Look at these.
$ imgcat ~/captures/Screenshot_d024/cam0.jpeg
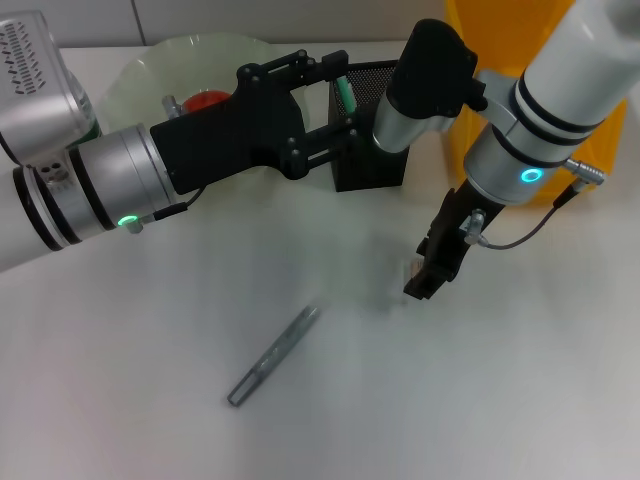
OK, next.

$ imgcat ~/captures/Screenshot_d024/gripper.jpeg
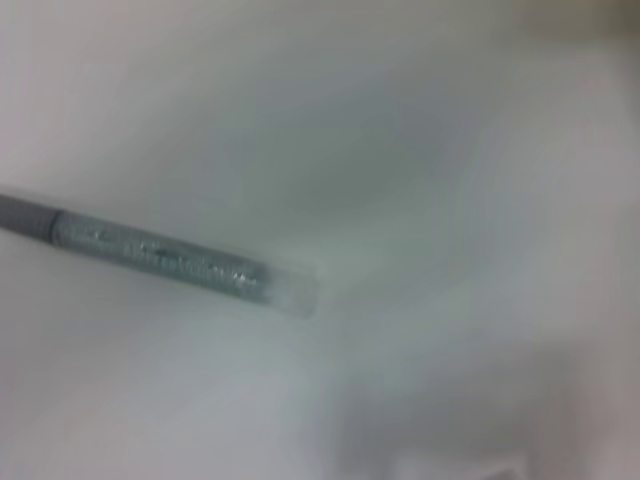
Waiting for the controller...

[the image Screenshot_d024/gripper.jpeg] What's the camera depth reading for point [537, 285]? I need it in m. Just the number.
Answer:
0.212
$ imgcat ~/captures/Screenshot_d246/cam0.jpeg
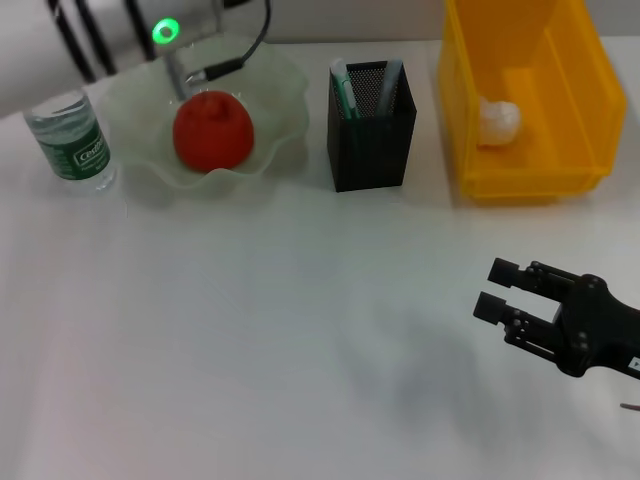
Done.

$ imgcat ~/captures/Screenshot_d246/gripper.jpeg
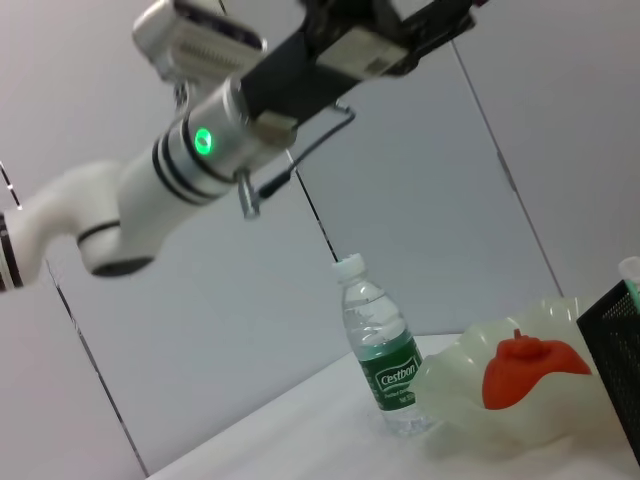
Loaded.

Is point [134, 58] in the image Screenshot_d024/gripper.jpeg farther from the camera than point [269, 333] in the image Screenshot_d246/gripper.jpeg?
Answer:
no
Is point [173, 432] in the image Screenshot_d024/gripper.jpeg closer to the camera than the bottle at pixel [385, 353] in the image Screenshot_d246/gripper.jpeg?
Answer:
yes
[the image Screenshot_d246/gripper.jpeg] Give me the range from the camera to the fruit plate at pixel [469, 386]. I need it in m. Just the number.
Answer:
0.564
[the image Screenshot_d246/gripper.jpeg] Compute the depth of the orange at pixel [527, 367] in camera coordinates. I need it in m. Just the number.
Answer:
0.479
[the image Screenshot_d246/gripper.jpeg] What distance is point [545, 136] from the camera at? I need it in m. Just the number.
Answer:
0.617
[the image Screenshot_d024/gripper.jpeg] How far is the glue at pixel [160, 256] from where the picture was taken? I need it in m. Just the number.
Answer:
0.215
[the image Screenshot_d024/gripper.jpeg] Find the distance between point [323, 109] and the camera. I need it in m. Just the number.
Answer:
0.235
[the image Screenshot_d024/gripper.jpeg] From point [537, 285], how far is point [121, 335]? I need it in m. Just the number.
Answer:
0.149
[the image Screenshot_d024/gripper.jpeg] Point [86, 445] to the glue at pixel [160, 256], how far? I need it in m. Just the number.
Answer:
0.069
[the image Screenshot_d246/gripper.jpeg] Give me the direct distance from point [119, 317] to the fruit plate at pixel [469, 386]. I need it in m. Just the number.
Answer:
0.518
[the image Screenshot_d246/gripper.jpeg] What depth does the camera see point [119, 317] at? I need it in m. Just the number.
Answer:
0.859
